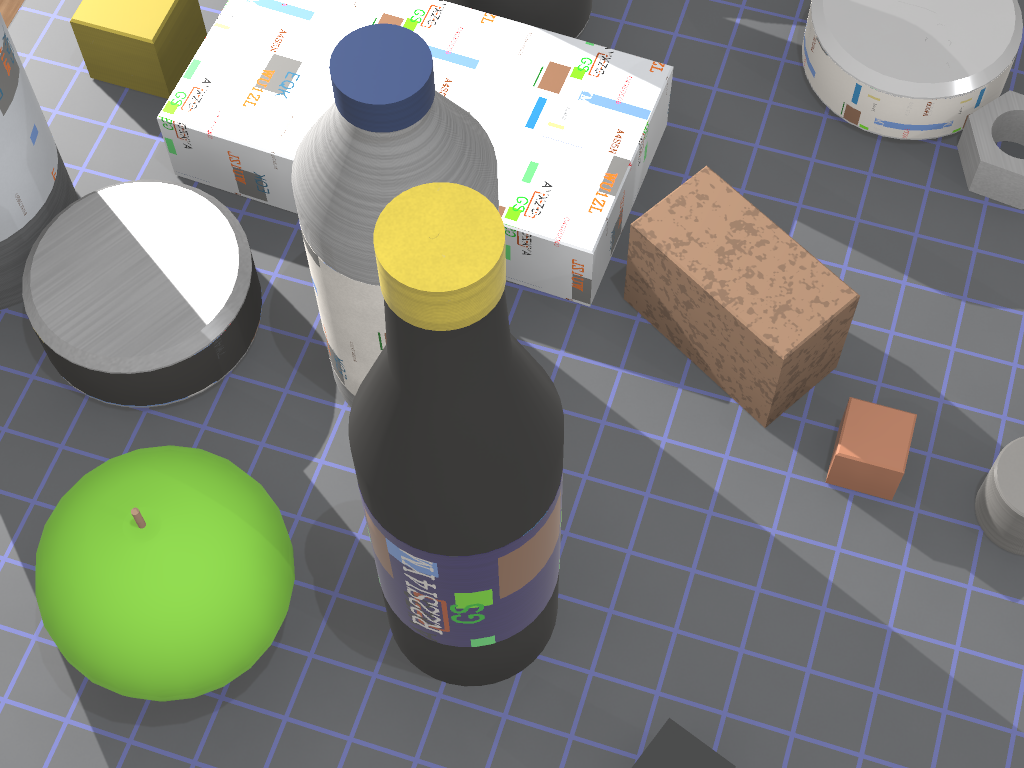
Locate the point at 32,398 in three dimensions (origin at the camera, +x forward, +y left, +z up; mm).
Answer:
(614, 181, -5)

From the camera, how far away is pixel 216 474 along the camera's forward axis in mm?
522

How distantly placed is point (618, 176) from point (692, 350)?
7.1 cm

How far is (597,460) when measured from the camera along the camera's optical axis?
0.598 meters

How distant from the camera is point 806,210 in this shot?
25.62 inches

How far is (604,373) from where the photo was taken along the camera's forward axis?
2.021ft

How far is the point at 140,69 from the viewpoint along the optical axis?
66.8 cm

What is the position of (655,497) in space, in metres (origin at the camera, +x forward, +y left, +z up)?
(0.591, -0.052, -0.041)

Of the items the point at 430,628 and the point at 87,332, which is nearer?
the point at 430,628

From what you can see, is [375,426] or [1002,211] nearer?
[375,426]

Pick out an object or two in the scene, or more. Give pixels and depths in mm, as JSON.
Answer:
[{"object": "bottle", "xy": [458, 447], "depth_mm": 418}]

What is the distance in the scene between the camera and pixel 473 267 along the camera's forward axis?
0.365m

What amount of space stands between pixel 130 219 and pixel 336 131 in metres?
0.153

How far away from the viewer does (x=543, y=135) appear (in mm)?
622

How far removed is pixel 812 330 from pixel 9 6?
115.5cm

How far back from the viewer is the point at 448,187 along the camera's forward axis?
0.376m

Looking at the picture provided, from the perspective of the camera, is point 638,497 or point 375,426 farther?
point 638,497

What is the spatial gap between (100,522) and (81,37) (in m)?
0.247
